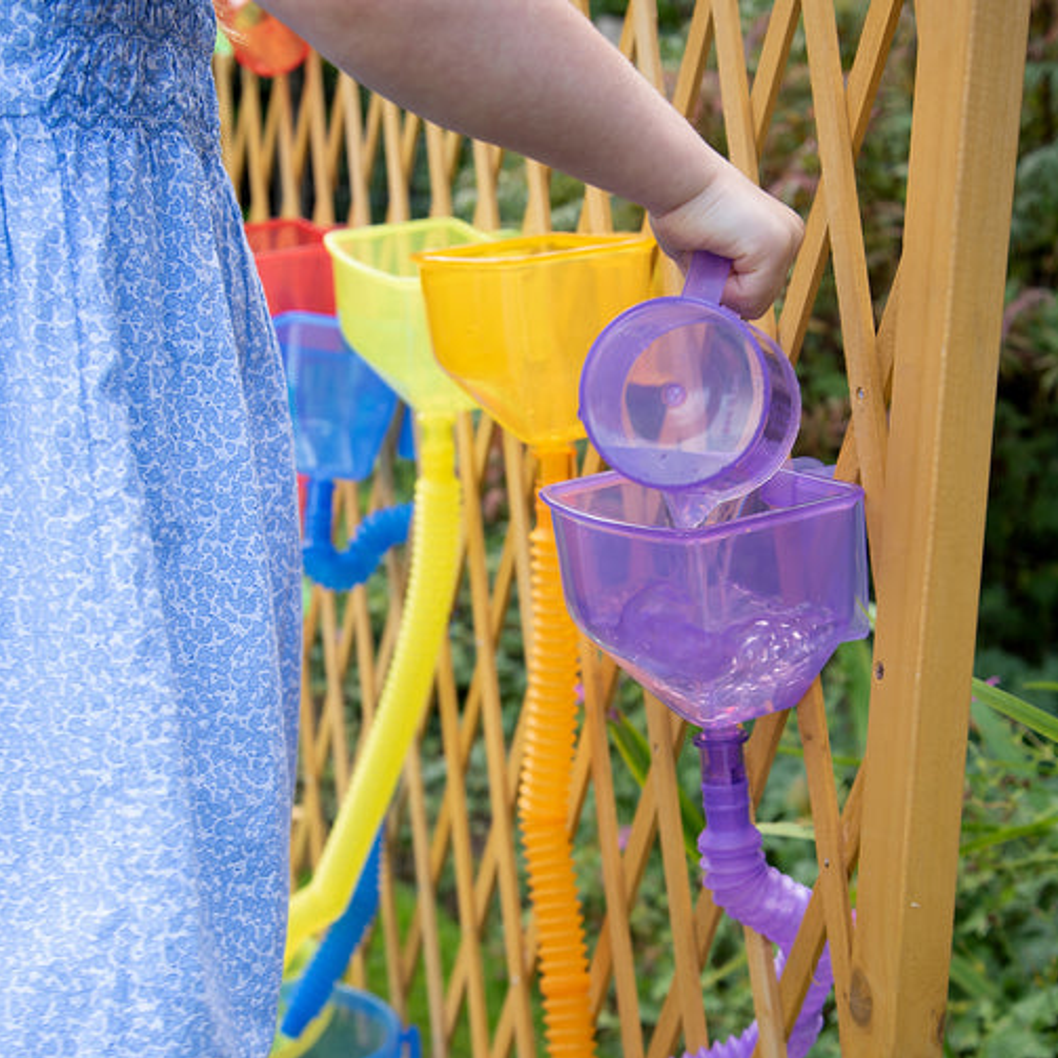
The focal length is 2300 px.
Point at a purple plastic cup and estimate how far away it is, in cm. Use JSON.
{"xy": [690, 396], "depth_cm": 109.5}
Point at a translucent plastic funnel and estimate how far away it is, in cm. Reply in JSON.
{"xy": [718, 587], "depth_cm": 112.1}
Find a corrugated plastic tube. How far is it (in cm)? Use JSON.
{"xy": [396, 688], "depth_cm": 158.0}
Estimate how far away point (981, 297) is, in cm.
108.1
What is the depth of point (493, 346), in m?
1.286
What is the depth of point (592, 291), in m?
1.266
